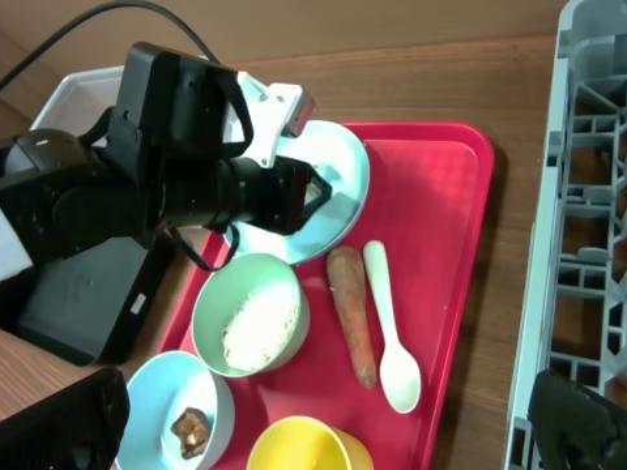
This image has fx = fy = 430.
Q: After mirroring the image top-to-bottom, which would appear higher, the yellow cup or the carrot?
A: The yellow cup.
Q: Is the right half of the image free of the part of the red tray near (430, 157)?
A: No.
